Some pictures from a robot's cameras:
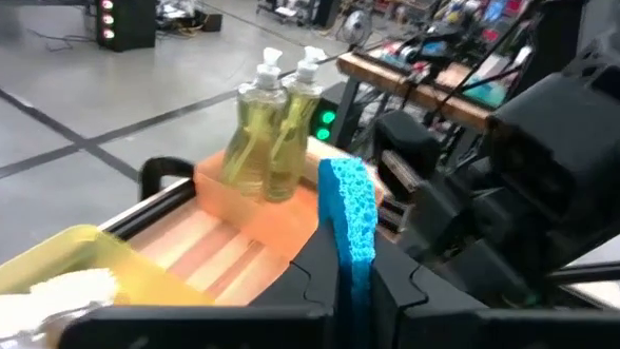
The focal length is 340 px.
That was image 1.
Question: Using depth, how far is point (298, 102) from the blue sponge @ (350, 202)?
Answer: 40.5 cm

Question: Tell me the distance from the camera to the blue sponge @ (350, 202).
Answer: Somewhere near 8.8 cm.

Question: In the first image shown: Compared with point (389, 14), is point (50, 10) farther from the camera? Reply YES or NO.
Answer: NO

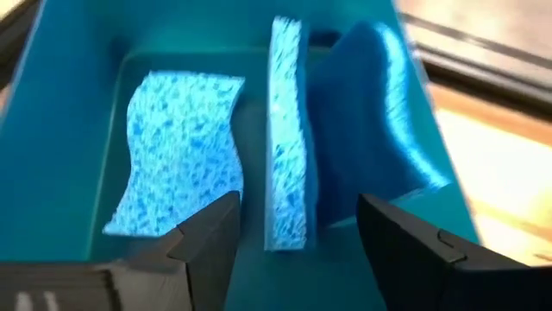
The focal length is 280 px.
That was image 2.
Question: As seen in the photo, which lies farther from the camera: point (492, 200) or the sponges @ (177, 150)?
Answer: point (492, 200)

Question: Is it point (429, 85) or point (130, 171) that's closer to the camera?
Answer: Point (130, 171) is the nearer one.

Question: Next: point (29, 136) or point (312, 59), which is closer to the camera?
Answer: Point (29, 136) is nearer.

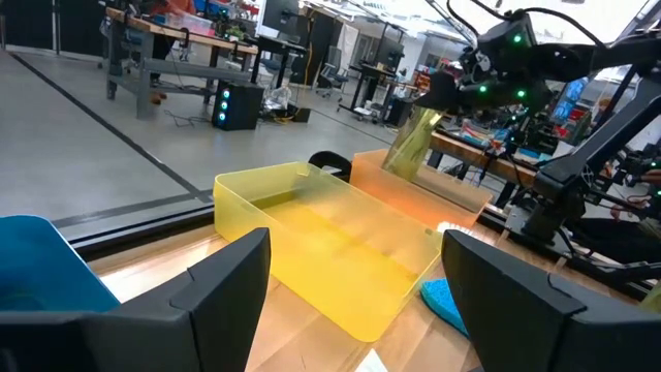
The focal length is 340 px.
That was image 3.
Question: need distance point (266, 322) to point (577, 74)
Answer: I'd say 57.1 cm.

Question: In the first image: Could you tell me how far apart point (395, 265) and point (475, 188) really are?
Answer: roughly 12.6 cm

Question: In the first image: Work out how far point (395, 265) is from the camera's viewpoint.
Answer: Maybe 7.4 cm.

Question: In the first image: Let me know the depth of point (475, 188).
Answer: I'd estimate 17.8 cm.

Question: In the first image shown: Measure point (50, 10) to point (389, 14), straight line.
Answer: That's roughly 381.7 cm.

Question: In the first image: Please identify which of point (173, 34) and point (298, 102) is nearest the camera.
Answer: Point (298, 102) is closer.

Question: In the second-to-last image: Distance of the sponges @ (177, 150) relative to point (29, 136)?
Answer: Somewhere around 6.5 cm.

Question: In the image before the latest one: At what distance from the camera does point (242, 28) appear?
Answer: Maybe 20.0 cm.

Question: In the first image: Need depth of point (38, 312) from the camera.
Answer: Roughly 27.8 cm from the viewpoint.

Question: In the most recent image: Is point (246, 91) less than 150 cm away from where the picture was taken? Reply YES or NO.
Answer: NO

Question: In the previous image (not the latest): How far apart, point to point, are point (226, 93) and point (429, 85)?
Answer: ~16.2 cm

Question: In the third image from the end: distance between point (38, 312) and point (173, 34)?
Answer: 415.7 cm

